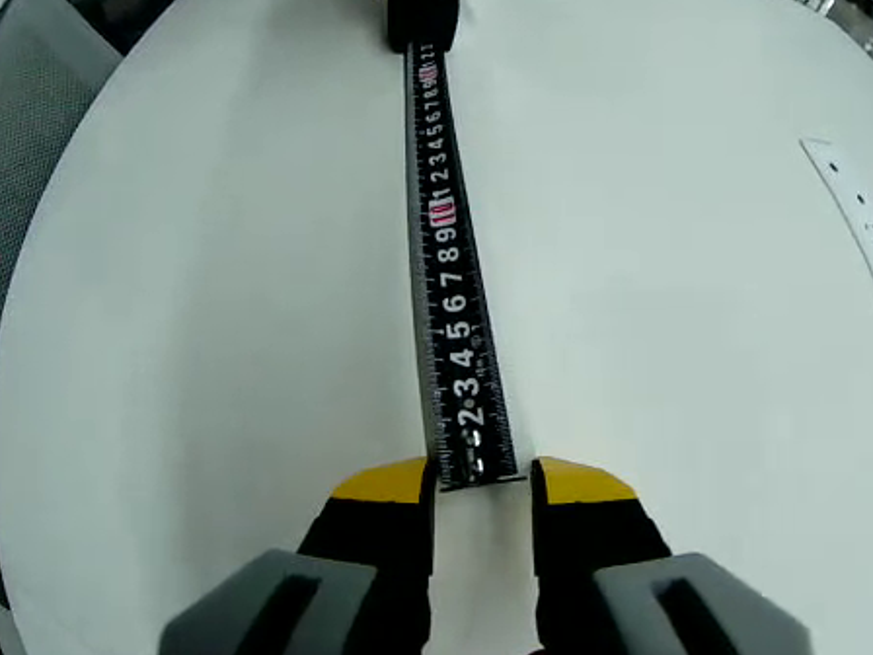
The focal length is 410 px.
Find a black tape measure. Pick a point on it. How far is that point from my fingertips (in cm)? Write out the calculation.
Where the fingertips would meet: at (501, 456), depth ≈ 12.5 cm
Black tape measure: at (466, 408), depth ≈ 12.4 cm
Forward = object depth − fingertip depth = 12.4 − 12.5 = -0.1 cm
Right of the fingertips ≈ -1.1 cm
Down from the fingertips ≈ -1.8 cm
Total distance = √(forward² + right² + down²) = √((-0.1)² + (-1.1)² + (-1.8)²) = 2.1 cm
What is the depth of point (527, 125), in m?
0.206
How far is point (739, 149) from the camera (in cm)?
22.1
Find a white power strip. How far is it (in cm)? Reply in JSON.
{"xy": [835, 164], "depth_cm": 23.8}
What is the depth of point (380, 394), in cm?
13.6
